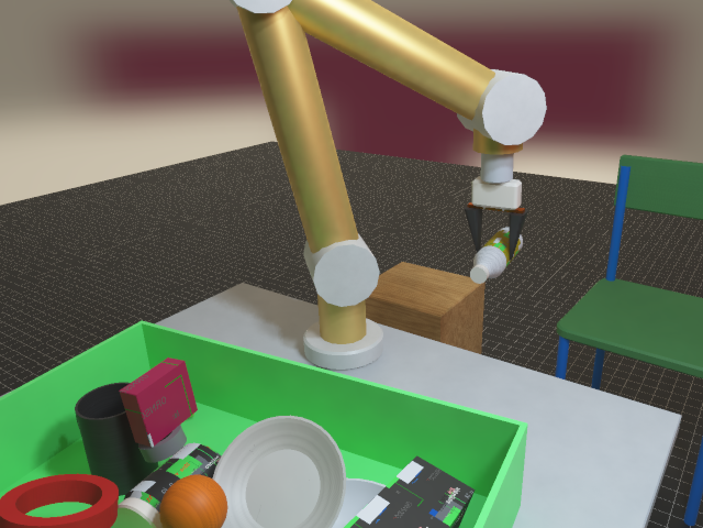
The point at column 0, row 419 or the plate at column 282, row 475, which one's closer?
The plate at column 282, row 475
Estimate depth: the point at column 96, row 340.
2.576 m
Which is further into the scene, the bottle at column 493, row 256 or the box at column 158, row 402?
The bottle
